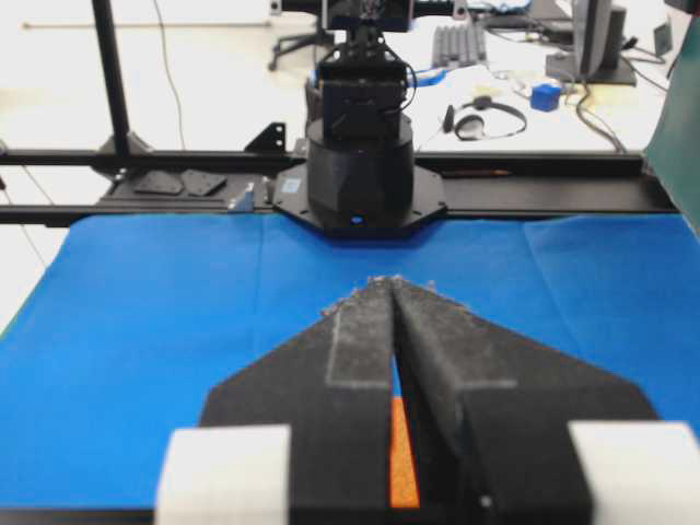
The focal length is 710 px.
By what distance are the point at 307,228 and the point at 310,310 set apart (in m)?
0.14

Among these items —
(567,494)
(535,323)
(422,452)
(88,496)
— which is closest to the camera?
(567,494)

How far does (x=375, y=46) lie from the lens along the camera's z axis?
0.64 meters

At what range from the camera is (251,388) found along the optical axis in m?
0.09

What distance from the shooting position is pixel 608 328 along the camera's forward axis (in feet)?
1.95

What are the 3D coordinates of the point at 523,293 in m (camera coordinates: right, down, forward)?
(0.161, 0.019, 0.643)

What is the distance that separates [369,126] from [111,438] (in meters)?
0.36

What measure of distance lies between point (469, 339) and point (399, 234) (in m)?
0.60

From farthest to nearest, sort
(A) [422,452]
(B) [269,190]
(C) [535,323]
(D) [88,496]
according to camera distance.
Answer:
(B) [269,190] → (C) [535,323] → (D) [88,496] → (A) [422,452]

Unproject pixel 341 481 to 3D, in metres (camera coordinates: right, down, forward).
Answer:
(0.000, 0.023, 0.077)

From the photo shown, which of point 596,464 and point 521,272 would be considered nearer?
point 596,464

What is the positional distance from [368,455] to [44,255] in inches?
28.60

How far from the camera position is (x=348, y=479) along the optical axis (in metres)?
0.08

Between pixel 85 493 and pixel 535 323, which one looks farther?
pixel 535 323

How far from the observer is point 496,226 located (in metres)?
0.75

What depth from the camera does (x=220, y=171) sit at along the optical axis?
2.821 ft

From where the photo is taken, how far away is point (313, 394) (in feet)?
0.28

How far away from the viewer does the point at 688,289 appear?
64.6 centimetres

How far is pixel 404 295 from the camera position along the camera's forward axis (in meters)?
0.14

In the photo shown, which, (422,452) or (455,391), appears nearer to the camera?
(455,391)

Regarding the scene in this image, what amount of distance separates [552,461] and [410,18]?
585 millimetres

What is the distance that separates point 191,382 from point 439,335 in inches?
18.28

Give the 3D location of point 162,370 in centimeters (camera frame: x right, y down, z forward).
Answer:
(-14.4, 7.7, 56.0)
